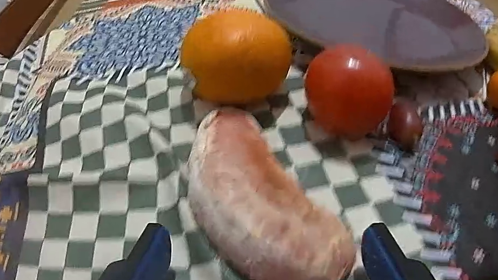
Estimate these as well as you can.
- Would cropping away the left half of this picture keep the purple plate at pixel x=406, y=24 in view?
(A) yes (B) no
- (A)
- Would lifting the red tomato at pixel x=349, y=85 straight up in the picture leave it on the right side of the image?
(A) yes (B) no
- (A)
